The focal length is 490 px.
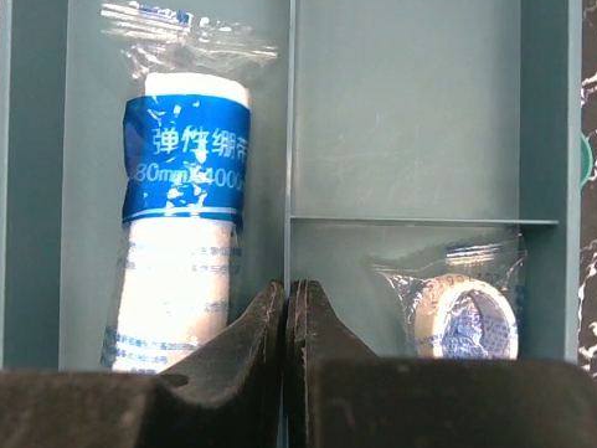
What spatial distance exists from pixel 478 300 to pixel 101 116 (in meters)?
0.124

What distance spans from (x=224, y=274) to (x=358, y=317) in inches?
1.77

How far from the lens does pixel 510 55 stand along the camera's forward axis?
0.156 meters

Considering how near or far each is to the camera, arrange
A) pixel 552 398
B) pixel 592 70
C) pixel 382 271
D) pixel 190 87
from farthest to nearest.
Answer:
pixel 592 70
pixel 382 271
pixel 190 87
pixel 552 398

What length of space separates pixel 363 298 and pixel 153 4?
4.40 inches

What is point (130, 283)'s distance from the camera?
13.0cm

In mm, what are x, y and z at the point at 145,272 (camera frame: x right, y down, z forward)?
(-40, 13, 128)

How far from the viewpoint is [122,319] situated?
131 millimetres

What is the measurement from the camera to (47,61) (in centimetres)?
14.4

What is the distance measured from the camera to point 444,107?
15.6cm

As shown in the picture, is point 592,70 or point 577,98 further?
point 592,70

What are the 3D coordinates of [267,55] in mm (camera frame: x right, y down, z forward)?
(-10, -52, 153)

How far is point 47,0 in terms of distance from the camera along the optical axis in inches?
5.68

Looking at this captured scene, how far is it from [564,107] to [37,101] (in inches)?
5.85

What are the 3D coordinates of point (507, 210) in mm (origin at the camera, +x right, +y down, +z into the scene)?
(67, -4, 154)

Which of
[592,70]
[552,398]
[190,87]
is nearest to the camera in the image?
[552,398]

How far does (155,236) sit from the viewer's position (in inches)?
5.03

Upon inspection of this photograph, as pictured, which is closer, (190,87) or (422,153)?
(190,87)

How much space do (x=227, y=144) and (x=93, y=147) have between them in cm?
4.7

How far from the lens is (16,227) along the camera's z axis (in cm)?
13.3

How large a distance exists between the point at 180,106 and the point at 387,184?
0.067 metres

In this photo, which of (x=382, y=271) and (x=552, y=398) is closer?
(x=552, y=398)

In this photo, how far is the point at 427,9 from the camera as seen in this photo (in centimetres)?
15.7
